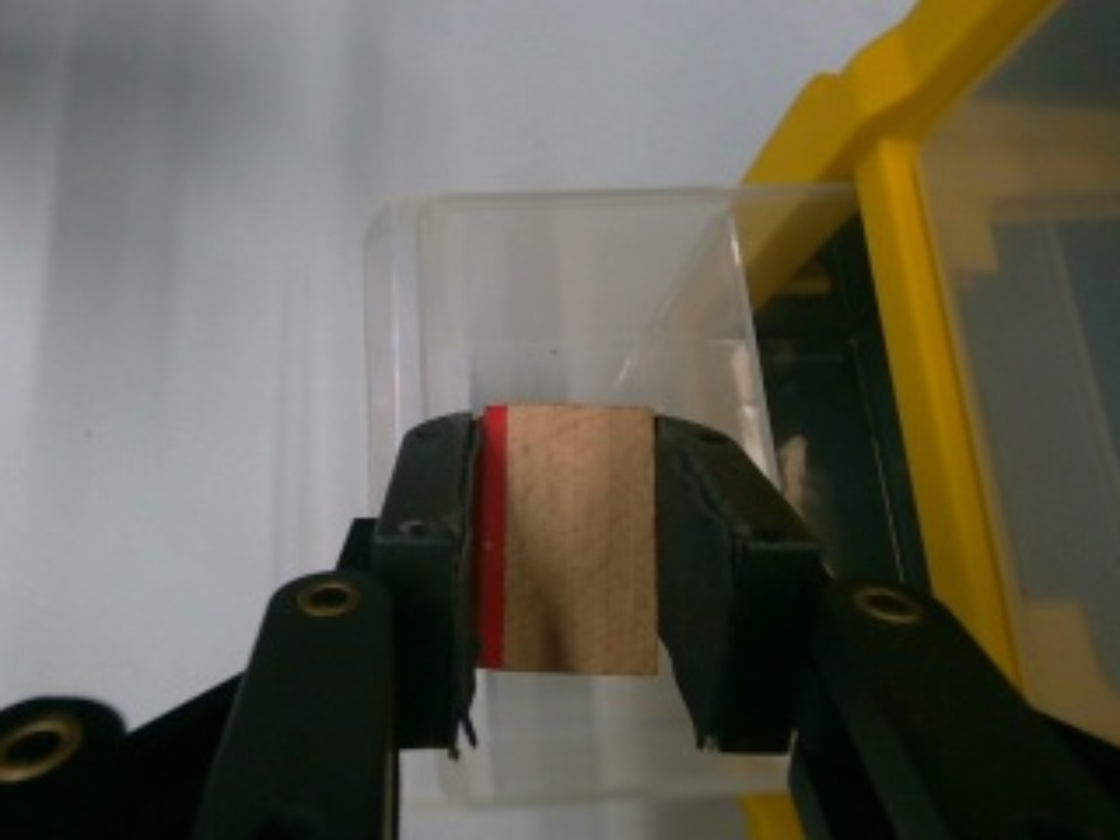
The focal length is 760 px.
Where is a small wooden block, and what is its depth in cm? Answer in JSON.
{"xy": [565, 498], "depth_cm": 8.1}
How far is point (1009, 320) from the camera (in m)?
0.13
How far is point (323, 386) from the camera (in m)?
0.25
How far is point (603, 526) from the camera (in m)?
0.08
